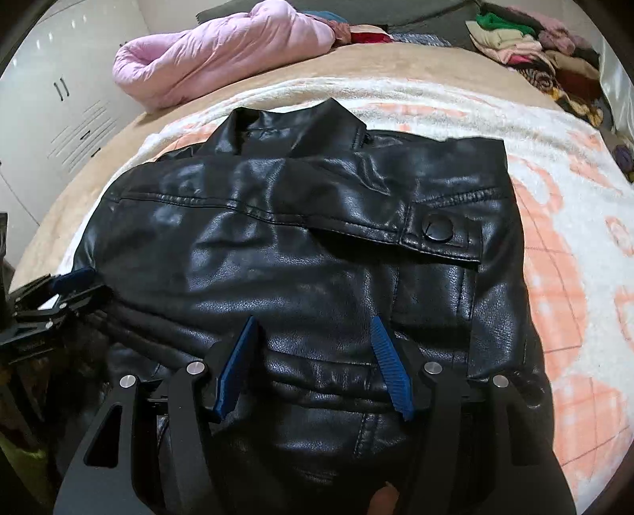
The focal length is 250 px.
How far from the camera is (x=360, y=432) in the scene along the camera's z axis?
8.7 cm

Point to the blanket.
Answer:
(556, 257)

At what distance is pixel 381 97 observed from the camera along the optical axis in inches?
12.01

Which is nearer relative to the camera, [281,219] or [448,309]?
[448,309]

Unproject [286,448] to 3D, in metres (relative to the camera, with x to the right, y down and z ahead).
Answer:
(-0.014, 0.088, 0.086)

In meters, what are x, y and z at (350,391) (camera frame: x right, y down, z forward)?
(0.015, 0.060, 0.097)

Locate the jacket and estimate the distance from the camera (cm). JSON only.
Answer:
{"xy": [300, 245], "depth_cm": 13.7}

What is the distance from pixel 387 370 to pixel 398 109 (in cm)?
31.2

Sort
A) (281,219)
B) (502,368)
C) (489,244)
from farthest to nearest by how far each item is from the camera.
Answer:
(281,219) > (489,244) > (502,368)

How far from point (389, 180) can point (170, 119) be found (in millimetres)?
720

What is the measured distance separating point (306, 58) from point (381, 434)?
1074 mm

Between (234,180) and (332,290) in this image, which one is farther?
(234,180)

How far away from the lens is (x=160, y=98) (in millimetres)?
669

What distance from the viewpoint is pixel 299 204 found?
14.4cm

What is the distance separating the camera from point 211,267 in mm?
141

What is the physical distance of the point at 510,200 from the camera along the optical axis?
12.3cm

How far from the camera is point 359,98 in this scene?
310mm

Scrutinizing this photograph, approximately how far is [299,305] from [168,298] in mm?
87

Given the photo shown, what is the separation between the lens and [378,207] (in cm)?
12.7
